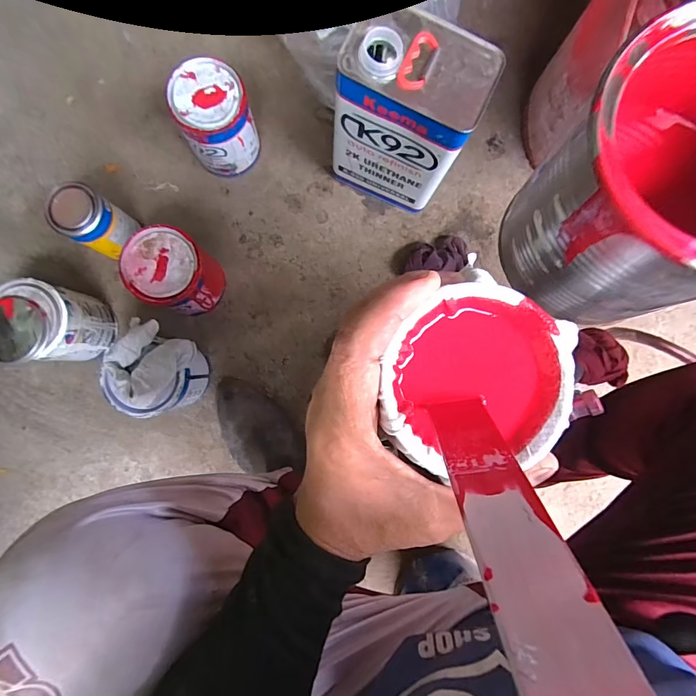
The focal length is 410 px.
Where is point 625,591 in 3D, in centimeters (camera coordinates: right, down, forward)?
(22.4, 19.6, 32.9)

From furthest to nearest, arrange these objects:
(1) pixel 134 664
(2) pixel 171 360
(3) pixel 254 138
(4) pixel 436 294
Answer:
(3) pixel 254 138 > (2) pixel 171 360 > (1) pixel 134 664 > (4) pixel 436 294

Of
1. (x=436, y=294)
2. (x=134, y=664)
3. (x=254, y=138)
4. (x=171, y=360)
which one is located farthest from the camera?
(x=254, y=138)

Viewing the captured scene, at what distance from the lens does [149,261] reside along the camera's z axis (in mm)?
537

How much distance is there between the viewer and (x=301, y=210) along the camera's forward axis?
68.0 cm

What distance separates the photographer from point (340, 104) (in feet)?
1.639

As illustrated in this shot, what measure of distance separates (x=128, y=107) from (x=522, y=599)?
2.779ft

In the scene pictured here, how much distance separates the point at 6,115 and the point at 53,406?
0.488 m

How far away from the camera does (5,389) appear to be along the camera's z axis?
64.9 cm

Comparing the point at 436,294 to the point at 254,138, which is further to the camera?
the point at 254,138

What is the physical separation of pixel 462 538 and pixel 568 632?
654 mm

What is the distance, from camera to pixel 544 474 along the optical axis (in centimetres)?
17.2

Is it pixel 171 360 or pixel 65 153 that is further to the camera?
pixel 65 153

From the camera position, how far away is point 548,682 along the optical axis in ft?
0.255

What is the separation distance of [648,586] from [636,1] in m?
0.557

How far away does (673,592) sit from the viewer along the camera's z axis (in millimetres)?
318

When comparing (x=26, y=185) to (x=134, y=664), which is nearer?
(x=134, y=664)

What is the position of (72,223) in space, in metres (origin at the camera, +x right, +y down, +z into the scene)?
(-0.357, -0.162, 0.529)

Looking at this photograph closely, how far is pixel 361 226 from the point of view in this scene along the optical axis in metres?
0.687

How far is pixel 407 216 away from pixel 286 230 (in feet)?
0.666

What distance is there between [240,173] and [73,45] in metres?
0.362

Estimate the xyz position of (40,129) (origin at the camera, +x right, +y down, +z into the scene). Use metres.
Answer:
(-0.508, -0.361, 0.676)

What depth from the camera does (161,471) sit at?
2.134 ft
